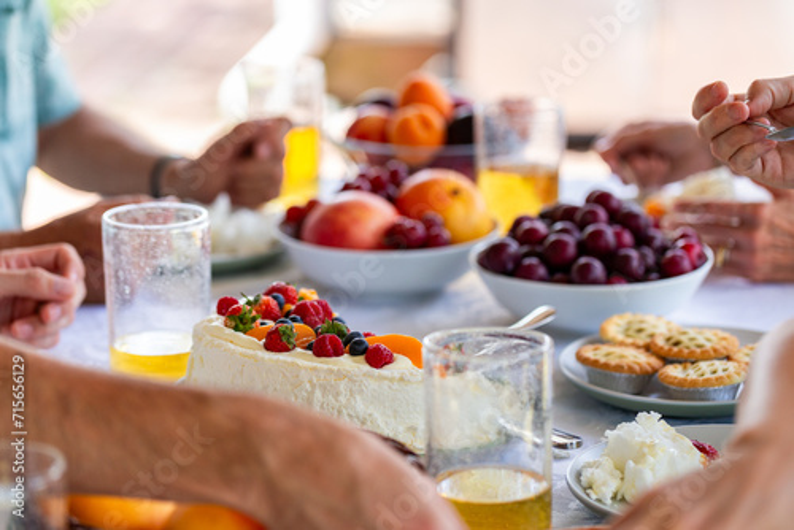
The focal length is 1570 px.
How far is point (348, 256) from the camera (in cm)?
138.3
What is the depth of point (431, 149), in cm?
170.4
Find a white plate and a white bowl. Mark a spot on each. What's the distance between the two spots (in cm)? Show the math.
White plate: pixel (653, 387), depth: about 115.7 cm
White bowl: pixel (593, 297), depth: about 126.6 cm
Difference across the image: about 7.1 cm
Depth difference = 126.6 - 115.7 = 10.9 cm
Straight-line distance = sqrt(difference across the image^2 + depth difference^2) = sqrt(7.1^2 + 10.9^2) = 13.0 cm
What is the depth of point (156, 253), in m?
1.210
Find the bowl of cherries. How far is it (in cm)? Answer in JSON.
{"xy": [591, 264], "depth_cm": 128.0}
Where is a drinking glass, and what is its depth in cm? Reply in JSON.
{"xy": [154, 284], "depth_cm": 121.8}
